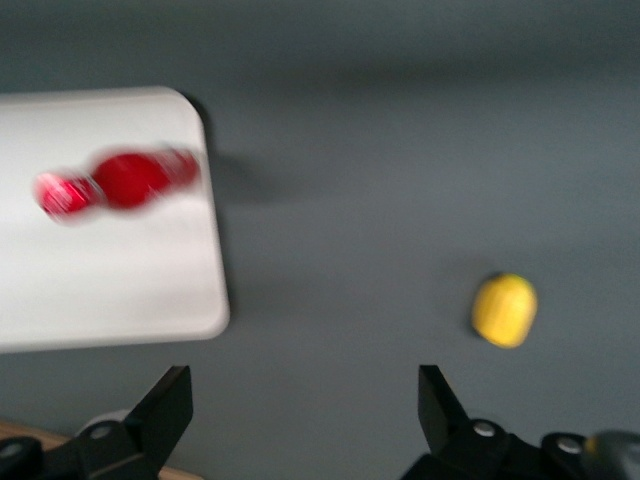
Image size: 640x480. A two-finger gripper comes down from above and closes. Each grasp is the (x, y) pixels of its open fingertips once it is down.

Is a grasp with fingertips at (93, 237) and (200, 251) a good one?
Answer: No

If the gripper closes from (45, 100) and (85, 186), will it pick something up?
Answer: No

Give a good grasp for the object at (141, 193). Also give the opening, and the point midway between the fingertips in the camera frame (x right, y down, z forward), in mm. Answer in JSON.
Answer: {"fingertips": [[99, 236], [103, 148]], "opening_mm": 60, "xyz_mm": [-150, -31, 257]}

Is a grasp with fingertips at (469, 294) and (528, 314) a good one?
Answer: Yes

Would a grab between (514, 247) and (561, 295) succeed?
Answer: No

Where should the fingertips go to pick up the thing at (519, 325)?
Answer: [[461, 316], [536, 293]]

